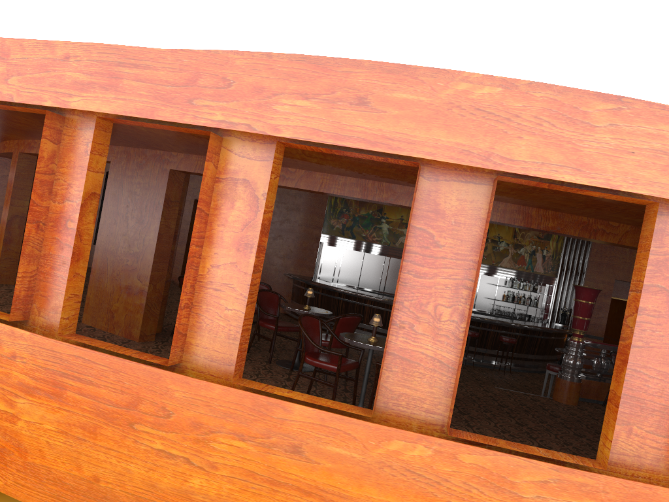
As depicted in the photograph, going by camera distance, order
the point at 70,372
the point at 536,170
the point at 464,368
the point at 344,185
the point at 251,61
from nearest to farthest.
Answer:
1. the point at 536,170
2. the point at 251,61
3. the point at 70,372
4. the point at 344,185
5. the point at 464,368

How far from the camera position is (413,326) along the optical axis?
3.35 meters

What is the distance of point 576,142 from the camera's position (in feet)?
9.93

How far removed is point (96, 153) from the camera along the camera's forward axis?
3.78 metres

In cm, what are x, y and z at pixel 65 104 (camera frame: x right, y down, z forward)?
(-173, -100, 374)

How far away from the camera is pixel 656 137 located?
2981 millimetres

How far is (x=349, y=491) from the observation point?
318cm

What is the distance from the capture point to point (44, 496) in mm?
3655

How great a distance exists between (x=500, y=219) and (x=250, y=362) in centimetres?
327

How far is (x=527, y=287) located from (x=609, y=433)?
12.6m

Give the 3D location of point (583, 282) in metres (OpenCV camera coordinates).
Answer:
(6.37, 0.60, 14.82)

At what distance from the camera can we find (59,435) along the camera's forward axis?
3.64m

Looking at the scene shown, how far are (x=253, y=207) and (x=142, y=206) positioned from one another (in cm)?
378

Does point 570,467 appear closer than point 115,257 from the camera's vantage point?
Yes

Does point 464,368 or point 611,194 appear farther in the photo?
point 464,368

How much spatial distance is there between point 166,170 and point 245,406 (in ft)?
13.7

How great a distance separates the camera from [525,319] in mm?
15040

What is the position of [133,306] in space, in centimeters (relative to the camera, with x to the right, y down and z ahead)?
(-237, 56, 683)

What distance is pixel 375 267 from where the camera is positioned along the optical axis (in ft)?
50.7

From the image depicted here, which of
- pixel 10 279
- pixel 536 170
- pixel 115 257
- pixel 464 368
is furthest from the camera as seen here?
pixel 464 368

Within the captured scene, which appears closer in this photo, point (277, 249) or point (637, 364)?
point (637, 364)

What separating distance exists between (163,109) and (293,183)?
106 inches

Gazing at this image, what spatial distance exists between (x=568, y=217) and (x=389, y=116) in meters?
3.17
